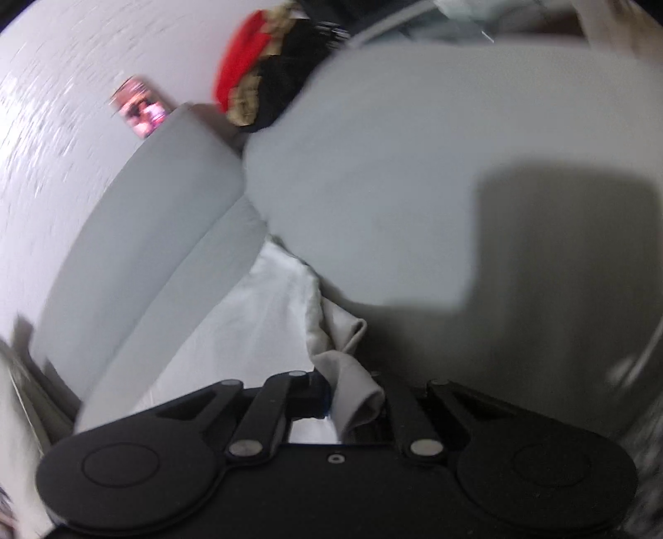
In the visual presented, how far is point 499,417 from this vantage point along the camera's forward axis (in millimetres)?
69

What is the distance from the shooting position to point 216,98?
1.458 ft

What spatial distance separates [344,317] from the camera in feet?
0.54

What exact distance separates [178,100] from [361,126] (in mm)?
571

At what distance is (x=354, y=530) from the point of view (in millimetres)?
37

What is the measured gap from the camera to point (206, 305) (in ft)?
1.16

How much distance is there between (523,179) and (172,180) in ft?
1.88

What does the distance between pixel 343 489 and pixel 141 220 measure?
62.1cm

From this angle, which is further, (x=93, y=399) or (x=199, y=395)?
(x=93, y=399)

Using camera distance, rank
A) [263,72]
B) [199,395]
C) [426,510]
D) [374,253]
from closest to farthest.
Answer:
[426,510], [199,395], [374,253], [263,72]

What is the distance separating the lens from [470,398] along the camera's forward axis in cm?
7.9

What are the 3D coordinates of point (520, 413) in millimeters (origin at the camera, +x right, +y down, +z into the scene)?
(47, 32, 65)

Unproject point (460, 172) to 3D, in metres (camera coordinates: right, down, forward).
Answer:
(0.057, -0.055, 0.130)

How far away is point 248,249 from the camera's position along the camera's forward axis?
36.5cm

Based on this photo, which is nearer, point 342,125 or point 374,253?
point 374,253

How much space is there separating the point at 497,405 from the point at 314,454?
5.1 cm

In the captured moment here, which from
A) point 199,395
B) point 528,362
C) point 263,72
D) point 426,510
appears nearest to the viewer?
point 426,510

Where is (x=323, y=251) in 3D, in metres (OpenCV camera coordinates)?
(-0.010, -0.025, 0.212)

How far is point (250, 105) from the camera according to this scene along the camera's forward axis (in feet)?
1.34

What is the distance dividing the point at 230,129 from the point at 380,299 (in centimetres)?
56.3

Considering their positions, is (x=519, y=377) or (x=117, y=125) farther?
(x=117, y=125)

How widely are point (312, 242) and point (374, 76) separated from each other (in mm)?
153

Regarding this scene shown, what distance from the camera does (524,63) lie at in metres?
0.11
